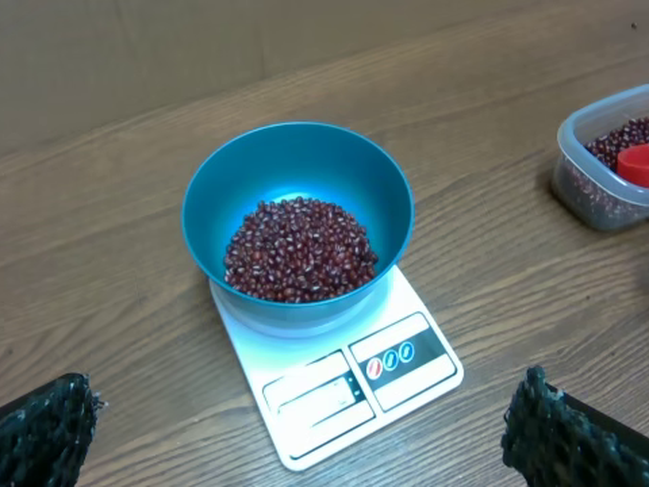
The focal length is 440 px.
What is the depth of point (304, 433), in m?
0.310
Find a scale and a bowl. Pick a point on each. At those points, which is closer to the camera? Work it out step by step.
Scale: at (344, 372), depth ≈ 33.1 cm
Bowl: at (294, 160), depth ≈ 38.3 cm
Depths: 33.1 < 38.3
Closer: scale
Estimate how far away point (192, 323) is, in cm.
37.8
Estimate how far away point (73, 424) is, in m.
0.089
